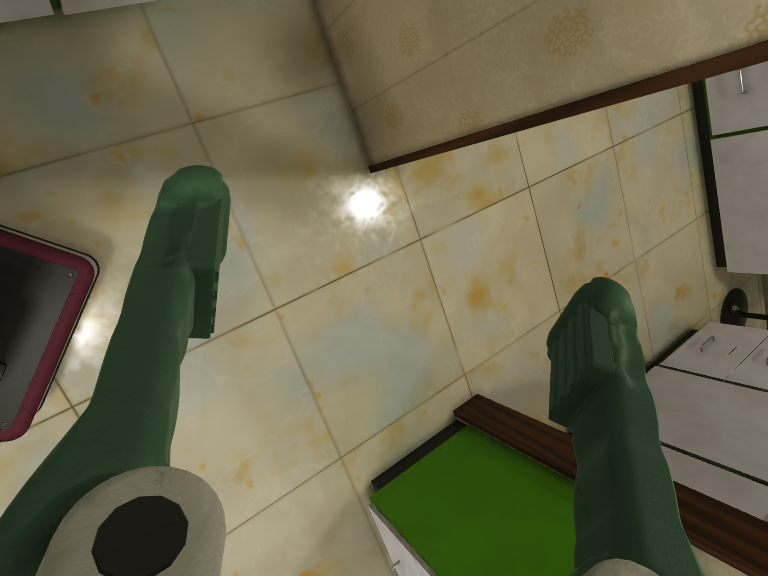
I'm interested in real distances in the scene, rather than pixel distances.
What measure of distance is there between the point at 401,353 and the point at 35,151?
4.100ft

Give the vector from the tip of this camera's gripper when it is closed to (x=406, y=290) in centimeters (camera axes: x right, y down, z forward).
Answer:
(7.9, 1.6, 156.5)

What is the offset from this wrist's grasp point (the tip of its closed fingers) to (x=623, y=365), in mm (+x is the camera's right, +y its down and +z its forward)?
(52, 26, -27)

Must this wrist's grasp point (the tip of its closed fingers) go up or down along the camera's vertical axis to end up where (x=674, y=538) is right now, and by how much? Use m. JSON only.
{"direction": "down", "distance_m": 0.047}

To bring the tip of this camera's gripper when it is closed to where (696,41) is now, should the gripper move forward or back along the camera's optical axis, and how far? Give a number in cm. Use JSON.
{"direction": "forward", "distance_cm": 52.1}

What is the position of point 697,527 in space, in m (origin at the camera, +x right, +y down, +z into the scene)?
(0.748, 0.571, 1.083)

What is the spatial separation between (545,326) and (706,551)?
1.123 m

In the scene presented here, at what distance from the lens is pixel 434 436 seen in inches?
71.59

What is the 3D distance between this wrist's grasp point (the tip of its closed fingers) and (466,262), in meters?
1.724

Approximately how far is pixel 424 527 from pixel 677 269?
6.877ft

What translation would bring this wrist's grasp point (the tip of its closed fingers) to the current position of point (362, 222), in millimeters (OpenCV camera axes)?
(-81, -222, 1452)

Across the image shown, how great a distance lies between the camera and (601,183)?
217.9 centimetres

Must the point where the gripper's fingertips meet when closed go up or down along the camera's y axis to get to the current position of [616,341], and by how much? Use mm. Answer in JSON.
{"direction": "down", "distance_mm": 20}

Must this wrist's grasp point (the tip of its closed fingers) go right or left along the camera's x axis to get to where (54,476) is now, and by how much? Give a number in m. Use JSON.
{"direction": "left", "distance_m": 0.046}

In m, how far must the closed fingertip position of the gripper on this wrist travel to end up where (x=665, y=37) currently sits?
0.786

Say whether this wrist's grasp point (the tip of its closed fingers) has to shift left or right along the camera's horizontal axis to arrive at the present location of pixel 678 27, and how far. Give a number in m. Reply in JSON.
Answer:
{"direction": "right", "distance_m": 0.427}

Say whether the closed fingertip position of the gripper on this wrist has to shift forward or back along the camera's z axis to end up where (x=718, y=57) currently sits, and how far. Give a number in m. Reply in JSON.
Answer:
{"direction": "forward", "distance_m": 0.499}

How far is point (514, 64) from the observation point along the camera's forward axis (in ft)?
3.034

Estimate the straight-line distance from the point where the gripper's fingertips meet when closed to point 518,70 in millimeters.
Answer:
939

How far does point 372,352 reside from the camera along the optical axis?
1.654 m
